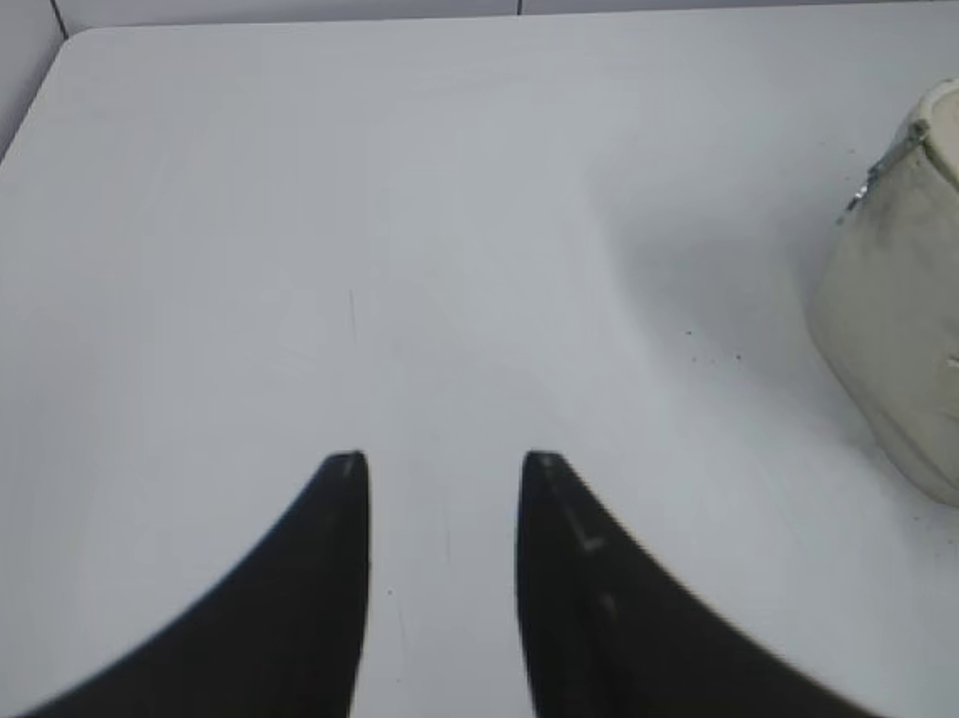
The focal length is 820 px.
(1) Trimming one side off the image so that the zipper at (899, 156) is cut out, which side goes, the right or left? Answer in JSON.
Solution: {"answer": "right"}
(2) Would a gripper nudging the zipper at (899, 156) straight to the image's closest side edge push it right or left? Answer in JSON.
Solution: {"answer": "right"}
